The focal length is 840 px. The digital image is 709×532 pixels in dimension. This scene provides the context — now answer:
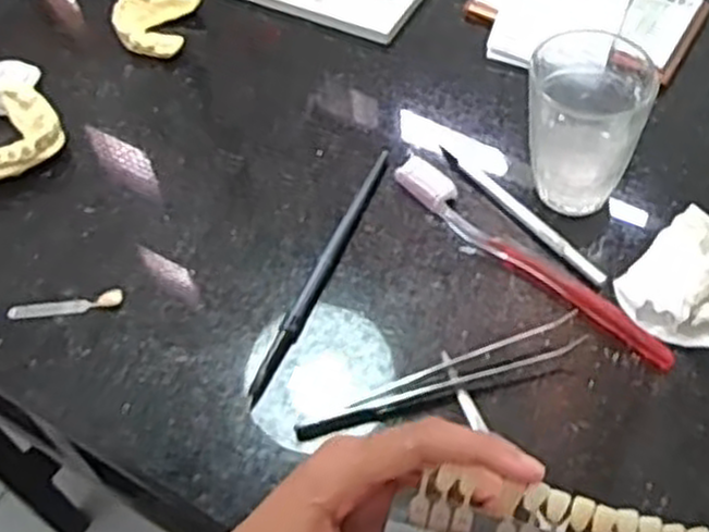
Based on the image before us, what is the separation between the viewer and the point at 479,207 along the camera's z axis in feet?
1.579

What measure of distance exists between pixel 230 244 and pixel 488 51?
21.4cm

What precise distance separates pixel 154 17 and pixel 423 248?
0.263m

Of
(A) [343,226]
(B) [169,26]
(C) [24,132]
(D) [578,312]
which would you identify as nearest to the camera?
(D) [578,312]

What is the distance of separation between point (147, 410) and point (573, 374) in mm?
208

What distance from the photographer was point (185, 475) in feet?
1.355

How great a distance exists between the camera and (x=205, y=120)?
1.766ft

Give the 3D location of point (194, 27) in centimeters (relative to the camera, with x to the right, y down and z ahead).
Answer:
(-11.0, -16.6, 58.9)

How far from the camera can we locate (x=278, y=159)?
51.6cm

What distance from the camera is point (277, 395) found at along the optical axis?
1.416ft

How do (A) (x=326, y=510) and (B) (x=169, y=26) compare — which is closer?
(A) (x=326, y=510)

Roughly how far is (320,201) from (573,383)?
17.9cm

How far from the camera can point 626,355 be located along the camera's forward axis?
0.422 m

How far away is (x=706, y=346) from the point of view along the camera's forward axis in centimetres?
41.4

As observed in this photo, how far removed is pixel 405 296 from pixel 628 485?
0.485ft

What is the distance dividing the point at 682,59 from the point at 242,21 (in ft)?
1.002

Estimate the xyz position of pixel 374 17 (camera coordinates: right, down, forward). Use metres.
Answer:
(0.013, -0.172, 0.568)

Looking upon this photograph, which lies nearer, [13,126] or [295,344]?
[295,344]

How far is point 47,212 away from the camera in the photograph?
1.680ft

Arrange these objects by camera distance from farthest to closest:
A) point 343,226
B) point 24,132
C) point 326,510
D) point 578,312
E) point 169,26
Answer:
point 169,26 → point 24,132 → point 343,226 → point 578,312 → point 326,510

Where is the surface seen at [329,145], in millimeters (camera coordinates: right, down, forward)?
(-15, -75, 518)

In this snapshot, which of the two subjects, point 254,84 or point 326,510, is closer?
point 326,510

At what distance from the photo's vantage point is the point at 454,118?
522 mm
